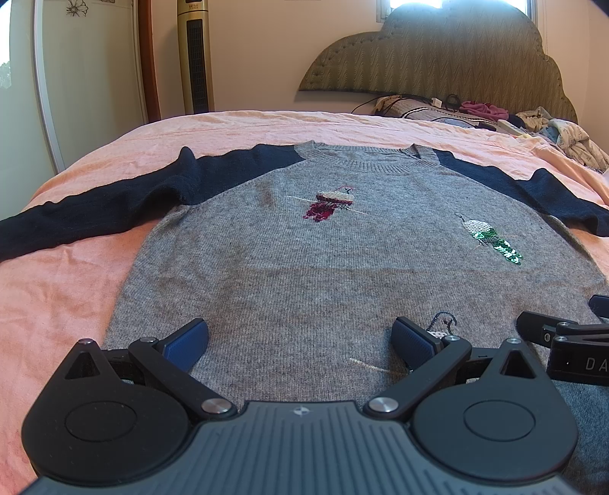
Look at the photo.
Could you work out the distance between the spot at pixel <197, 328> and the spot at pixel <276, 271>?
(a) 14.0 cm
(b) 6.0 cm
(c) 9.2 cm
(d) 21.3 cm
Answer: b
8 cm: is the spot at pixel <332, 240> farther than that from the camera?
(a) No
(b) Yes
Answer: b
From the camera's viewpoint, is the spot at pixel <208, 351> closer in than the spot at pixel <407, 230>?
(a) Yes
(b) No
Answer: a
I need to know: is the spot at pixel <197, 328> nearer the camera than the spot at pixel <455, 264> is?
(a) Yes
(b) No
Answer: a
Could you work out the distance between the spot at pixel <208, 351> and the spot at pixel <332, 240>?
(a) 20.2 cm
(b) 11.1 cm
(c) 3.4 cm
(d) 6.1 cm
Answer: b
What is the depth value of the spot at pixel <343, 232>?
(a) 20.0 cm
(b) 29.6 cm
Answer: a
